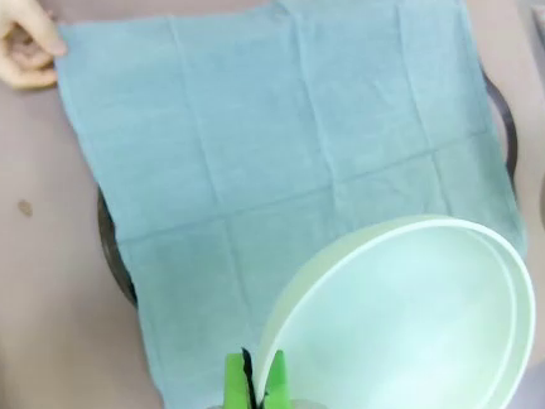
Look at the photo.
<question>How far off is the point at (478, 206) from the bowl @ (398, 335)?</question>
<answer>34.7 cm</answer>
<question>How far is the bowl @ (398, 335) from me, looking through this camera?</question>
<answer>17.1 cm</answer>
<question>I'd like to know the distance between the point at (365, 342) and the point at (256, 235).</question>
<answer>24.8 cm</answer>
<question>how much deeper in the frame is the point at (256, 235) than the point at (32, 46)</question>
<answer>8.3 cm</answer>
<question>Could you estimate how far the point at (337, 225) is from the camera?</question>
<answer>43.2 cm</answer>
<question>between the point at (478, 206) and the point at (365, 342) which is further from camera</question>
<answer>the point at (478, 206)</answer>
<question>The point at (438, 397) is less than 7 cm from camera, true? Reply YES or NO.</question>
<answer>NO</answer>
